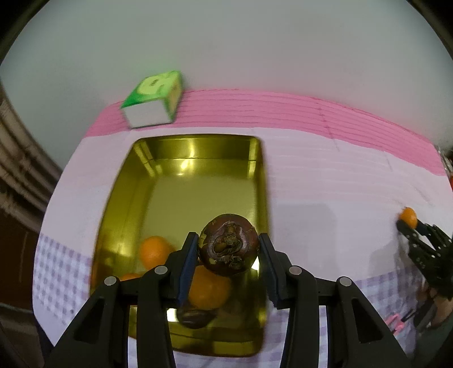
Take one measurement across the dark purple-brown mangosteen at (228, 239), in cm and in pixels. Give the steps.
Real size ≈ 4.2 cm
Edge pixels: (227, 277), (229, 213)
Size in pixels = √((229 - 227)² + (277 - 213)²) = 64 px
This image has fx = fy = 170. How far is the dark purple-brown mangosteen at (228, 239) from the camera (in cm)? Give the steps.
Depth = focal length · real size / size in pixels = 170 · 4.2 / 64 = 11.2 cm
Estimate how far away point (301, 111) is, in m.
0.31
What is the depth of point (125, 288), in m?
0.06
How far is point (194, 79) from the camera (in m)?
0.34
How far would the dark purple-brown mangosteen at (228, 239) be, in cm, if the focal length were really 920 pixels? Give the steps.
Depth = focal length · real size / size in pixels = 920 · 4.2 / 64 = 60.4 cm
